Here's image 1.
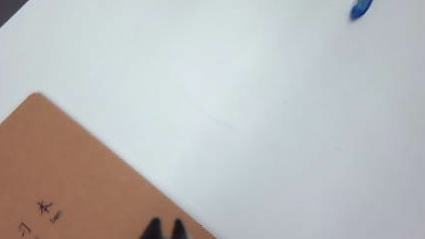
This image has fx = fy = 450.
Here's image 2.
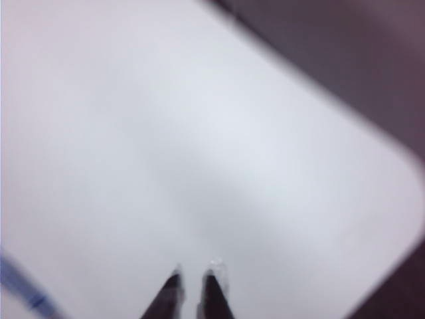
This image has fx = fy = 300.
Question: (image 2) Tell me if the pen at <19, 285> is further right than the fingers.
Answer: no

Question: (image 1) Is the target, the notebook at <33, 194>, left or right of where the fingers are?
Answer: left

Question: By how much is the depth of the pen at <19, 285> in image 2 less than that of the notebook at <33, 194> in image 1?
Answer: 13.6 cm

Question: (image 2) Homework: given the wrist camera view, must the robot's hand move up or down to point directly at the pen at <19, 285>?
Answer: down

